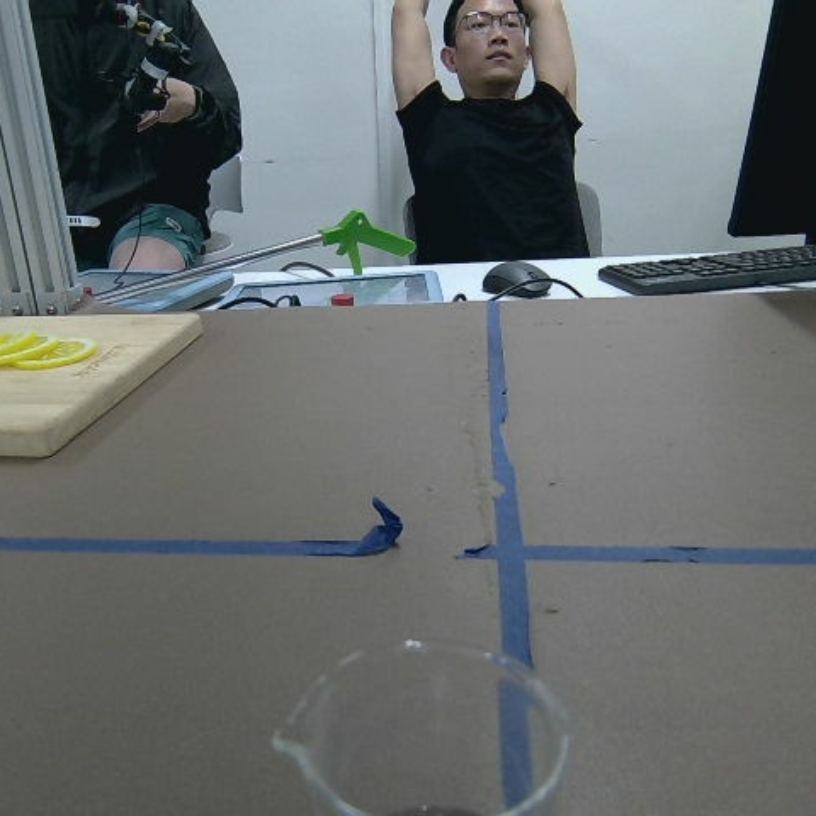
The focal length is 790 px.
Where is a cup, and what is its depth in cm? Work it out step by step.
Position in the image: (417, 726)
Edge pixels: (279, 727), (566, 727)
Apparent span = 566 − 279 = 287 px
Real span ≈ 8.2 cm
Distance from the camera = focal length × real span ÷ apparent span = 790 × 8.2 ÷ 287 = 22.6 cm
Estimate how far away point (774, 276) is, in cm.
106.7
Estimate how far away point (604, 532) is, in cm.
31.7
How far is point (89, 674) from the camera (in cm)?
25.7
